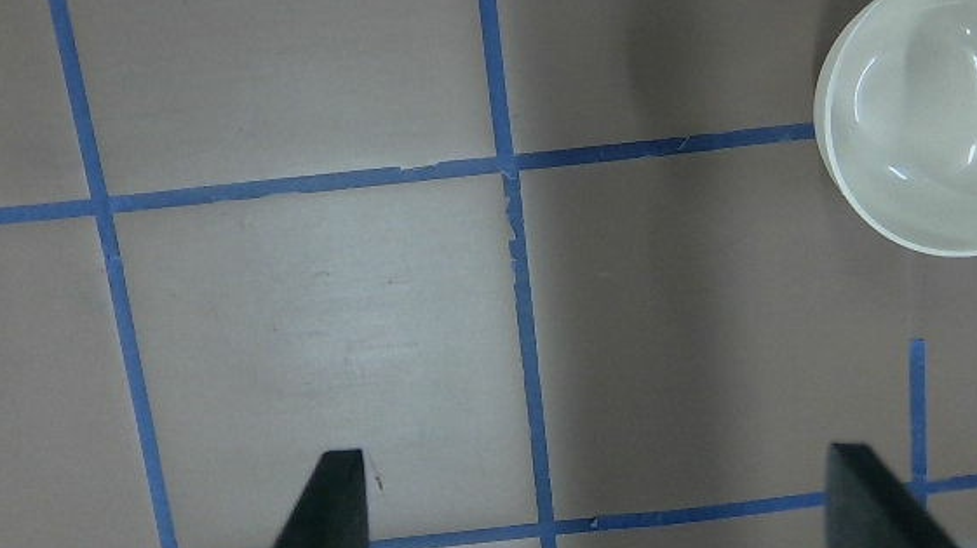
lateral correction for the bowl at pixel (948,98)	right
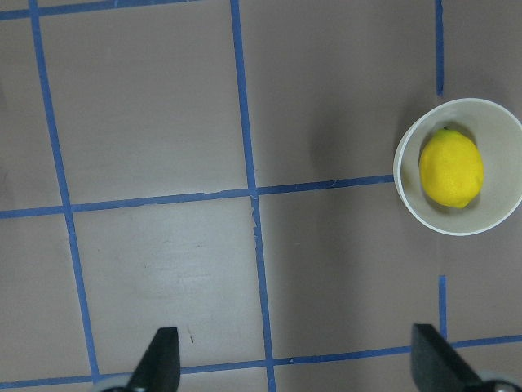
lateral correction for the bowl at pixel (483,120)	right
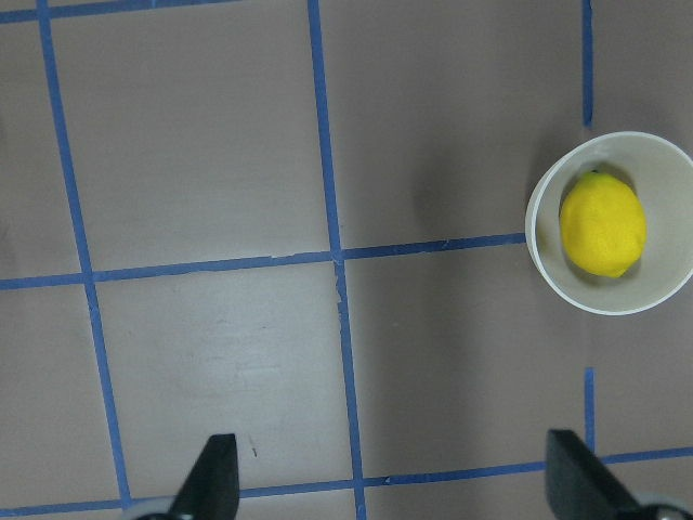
lateral correction for the bowl at pixel (645,161)	right
